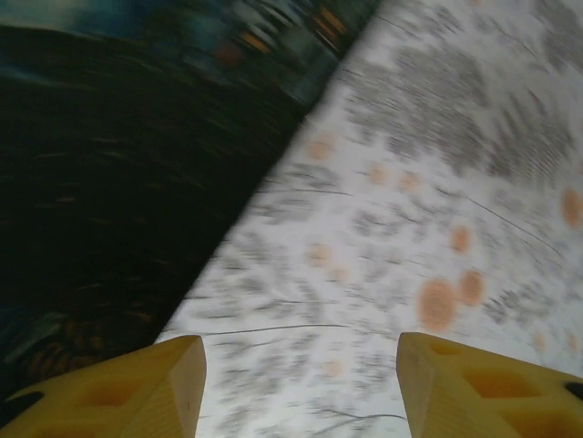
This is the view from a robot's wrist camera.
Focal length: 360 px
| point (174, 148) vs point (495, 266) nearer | point (174, 148) |
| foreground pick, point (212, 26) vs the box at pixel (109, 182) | the box at pixel (109, 182) |
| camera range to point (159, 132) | 0.171 meters |
